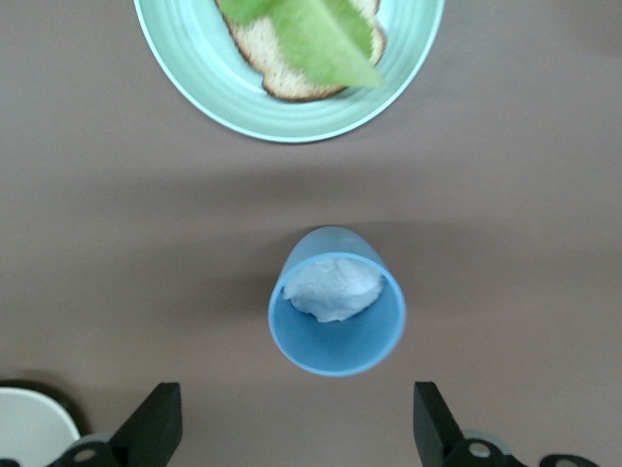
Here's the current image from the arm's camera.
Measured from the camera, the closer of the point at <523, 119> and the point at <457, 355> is the point at <523, 119>.
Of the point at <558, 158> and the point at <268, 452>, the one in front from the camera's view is the point at <558, 158>.
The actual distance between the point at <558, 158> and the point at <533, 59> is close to 3 inches.
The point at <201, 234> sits 13 inches from the camera.
